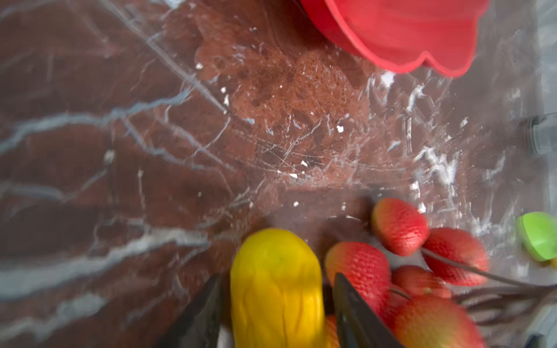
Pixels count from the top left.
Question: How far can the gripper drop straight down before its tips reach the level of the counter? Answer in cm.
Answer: 2.3

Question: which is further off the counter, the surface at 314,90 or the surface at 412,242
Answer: surface at 412,242

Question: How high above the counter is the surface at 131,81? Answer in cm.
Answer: 0.0

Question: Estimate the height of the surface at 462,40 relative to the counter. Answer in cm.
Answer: 4.6

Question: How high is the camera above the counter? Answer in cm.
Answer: 10.8

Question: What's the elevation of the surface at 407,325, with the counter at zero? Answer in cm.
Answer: 5.0

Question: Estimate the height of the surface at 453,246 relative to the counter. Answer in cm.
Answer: 4.4

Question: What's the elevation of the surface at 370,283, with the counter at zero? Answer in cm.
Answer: 3.2

